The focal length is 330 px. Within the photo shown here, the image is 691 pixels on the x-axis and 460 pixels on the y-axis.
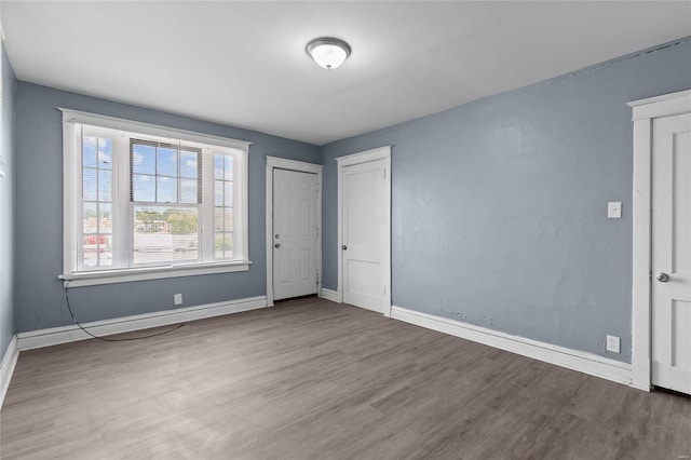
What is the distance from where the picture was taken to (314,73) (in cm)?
299

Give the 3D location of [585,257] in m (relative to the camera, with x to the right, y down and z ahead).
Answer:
(2.08, 0.24, 2.85)

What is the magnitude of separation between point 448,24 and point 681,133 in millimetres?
1898

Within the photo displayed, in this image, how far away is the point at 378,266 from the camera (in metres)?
4.73

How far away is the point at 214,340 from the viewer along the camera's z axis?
352 cm

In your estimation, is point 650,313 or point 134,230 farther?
point 134,230

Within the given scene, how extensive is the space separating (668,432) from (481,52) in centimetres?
285

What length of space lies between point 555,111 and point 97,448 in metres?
4.20

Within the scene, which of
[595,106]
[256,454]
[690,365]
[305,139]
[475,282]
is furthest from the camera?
[305,139]

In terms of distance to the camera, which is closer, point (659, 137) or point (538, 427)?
point (538, 427)

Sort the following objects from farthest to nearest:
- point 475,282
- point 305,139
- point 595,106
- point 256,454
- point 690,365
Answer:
point 305,139, point 475,282, point 595,106, point 690,365, point 256,454

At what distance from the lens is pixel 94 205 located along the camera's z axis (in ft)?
11.9

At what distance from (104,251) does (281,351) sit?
2.34m

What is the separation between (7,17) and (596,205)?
460 centimetres

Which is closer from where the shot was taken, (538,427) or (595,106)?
(538,427)

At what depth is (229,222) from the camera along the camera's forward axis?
4.70 meters

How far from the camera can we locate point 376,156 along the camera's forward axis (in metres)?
4.69

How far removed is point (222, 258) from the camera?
15.2ft

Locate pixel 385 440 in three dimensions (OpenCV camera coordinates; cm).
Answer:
(24, 122, 191)

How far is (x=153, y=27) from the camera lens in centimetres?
230

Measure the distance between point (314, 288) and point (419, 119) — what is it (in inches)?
126

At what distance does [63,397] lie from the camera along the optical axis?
2.34 meters

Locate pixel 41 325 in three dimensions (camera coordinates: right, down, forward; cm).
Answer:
(-304, 96, 329)
